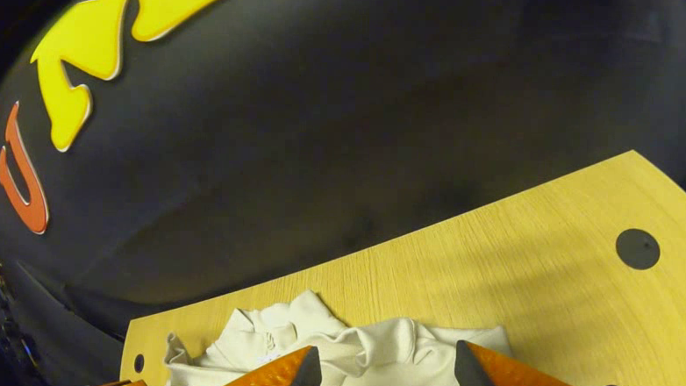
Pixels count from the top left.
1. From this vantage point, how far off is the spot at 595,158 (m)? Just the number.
0.280
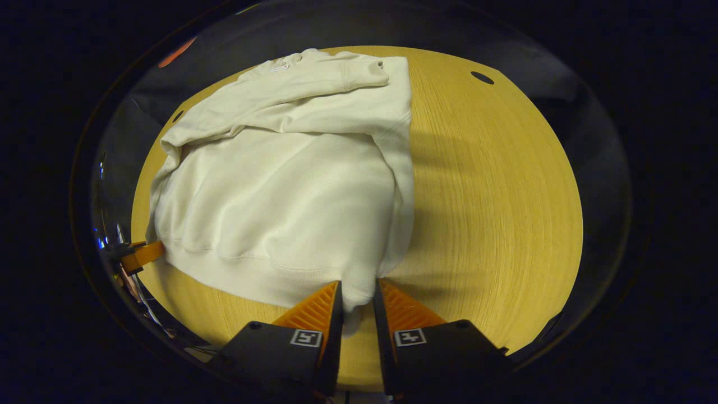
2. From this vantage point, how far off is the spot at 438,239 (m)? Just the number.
0.150
